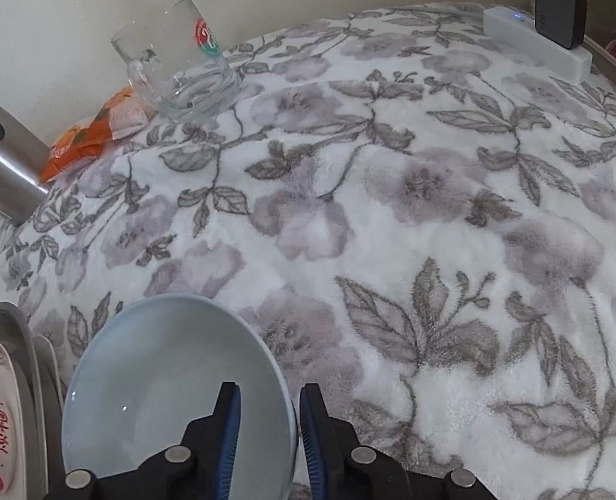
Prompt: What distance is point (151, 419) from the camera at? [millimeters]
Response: around 128 millimeters

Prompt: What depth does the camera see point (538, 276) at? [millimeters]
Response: around 138 millimeters

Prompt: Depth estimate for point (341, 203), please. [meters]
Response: around 0.190 meters

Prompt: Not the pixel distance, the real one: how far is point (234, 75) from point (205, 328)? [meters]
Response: around 0.267 meters

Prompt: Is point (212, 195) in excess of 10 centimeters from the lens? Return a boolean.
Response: true

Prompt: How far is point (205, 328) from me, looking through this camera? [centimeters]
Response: around 13.0 centimeters

